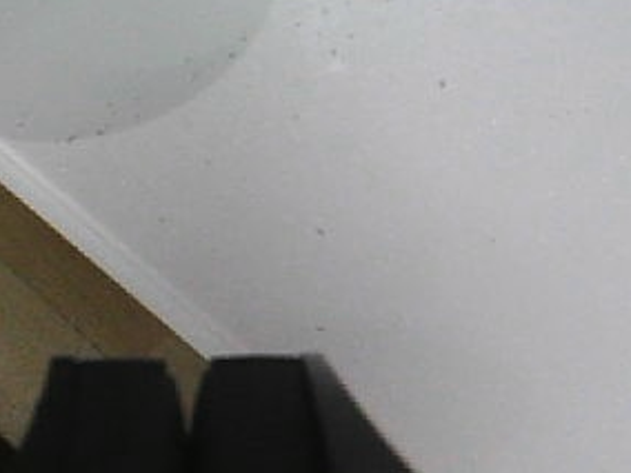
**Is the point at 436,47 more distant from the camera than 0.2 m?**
Yep

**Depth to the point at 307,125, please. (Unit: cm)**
33.7 cm

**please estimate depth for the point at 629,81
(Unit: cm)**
34.9 cm

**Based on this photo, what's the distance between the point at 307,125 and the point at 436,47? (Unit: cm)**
4.8 cm

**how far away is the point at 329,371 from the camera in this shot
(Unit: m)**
0.112 m

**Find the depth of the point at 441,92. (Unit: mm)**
343 mm

